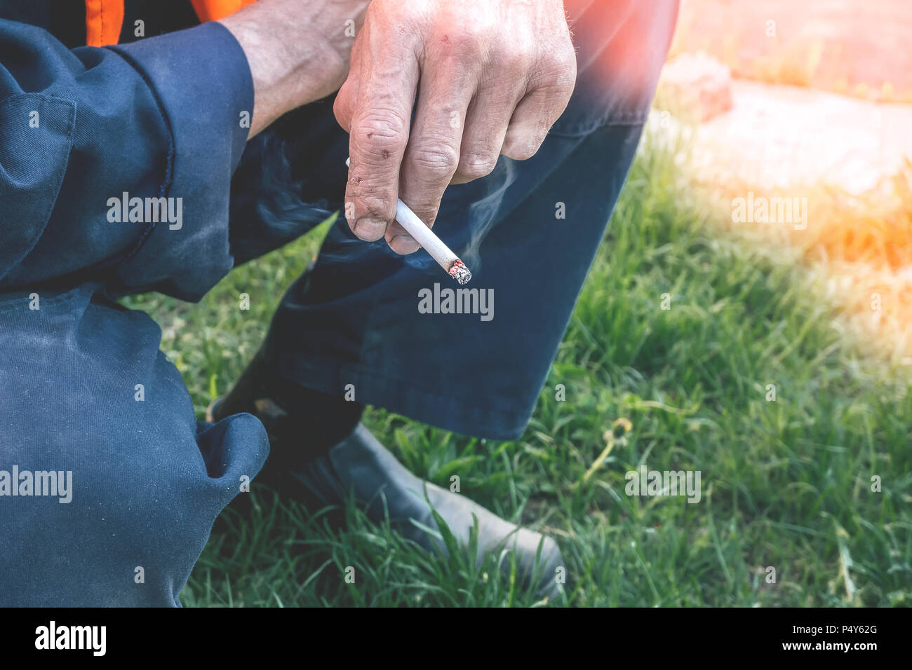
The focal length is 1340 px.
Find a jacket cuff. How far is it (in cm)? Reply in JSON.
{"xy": [195, 156], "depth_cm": 62.4}
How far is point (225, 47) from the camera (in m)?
0.653
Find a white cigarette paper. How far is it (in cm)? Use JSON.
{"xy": [429, 242], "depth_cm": 58.1}
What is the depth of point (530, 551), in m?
0.839
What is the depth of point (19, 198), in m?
0.564
